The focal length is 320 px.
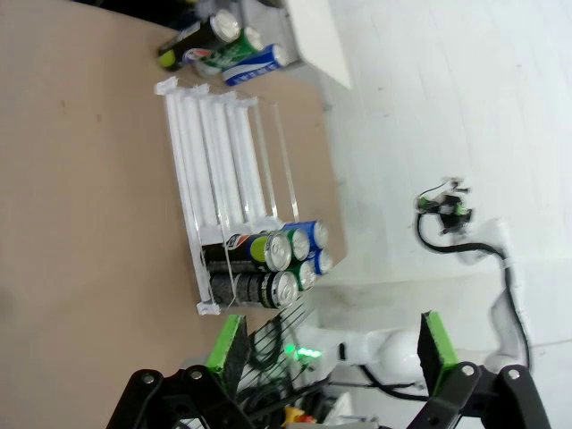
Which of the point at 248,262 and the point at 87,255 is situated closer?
the point at 87,255

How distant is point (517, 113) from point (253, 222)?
166.3 cm

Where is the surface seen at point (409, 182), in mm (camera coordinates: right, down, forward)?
(722, -209, 1784)

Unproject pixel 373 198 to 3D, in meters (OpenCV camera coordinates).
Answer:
(0.534, -0.121, 1.925)

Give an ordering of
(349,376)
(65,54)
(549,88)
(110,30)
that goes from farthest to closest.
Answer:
(349,376), (549,88), (110,30), (65,54)

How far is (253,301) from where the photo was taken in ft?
1.490

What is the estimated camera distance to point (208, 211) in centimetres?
52.7

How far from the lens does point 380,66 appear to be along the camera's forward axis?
1755 millimetres

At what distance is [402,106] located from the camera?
1734mm

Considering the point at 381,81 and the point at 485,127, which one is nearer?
the point at 485,127

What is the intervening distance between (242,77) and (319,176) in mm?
426

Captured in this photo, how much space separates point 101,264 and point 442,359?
1.271ft

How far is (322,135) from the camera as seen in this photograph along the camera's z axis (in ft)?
3.353

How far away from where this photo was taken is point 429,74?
1.618 m

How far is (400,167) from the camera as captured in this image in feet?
5.899

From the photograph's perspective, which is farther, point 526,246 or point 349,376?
point 349,376

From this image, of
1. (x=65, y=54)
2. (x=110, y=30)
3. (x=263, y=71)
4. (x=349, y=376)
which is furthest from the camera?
(x=349, y=376)

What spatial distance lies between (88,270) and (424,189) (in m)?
1.763

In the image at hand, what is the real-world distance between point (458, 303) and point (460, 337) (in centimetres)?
23.5

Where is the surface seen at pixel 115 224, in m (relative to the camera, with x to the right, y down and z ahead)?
(-0.221, 0.008, 0.383)

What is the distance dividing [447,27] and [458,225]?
4.798ft

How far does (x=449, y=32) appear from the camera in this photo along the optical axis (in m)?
1.508

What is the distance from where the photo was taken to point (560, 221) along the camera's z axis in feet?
4.392
